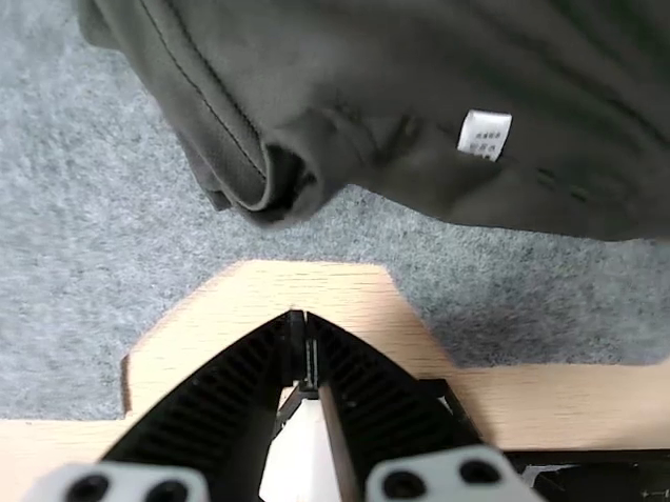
(1) Determine whether the spot at pixel (257,309) is positioned at a distance of less than 10 centimeters from the camera. Yes or no?
Solution: No.
(2) Compare the depth of the spot at pixel (180,177) and the spot at pixel (646,330); which is closer to the camera?
Solution: The spot at pixel (180,177).
(3) Report the depth value at the spot at pixel (101,17). Use centimetres.
Solution: Approx. 14.7 centimeters.
(4) Measure how far the spot at pixel (180,177) and the spot at pixel (257,309) are from each other. Use centimetres.
Solution: Approx. 6.3 centimeters.
(5) Compute the depth of the spot at pixel (578,74) in camera coordinates. Use centimetres.
Solution: Approx. 15.8 centimeters.
(6) How far off is the spot at pixel (405,48) from the spot at pixel (578,74)? Use centimetres.
Solution: Approx. 5.7 centimeters.
